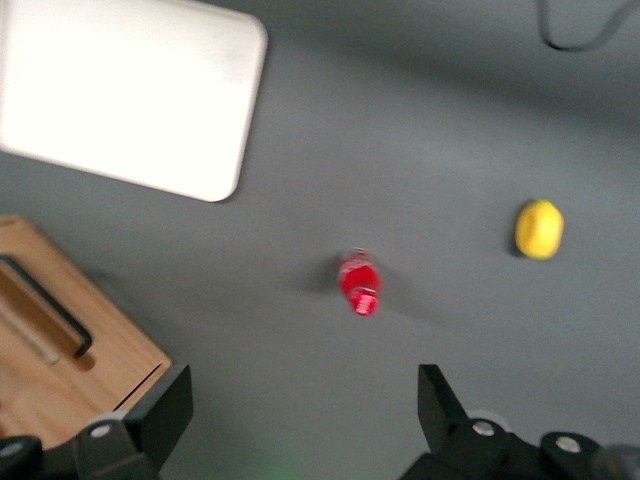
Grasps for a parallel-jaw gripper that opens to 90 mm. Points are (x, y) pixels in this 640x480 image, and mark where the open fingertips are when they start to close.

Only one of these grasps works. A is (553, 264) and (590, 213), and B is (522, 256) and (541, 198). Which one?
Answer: B

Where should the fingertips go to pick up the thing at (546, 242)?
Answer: [[512, 250], [560, 211]]

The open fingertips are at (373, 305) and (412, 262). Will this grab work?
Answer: No

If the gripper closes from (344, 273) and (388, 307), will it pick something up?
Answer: Yes

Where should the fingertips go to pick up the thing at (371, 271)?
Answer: [[339, 295], [382, 286]]

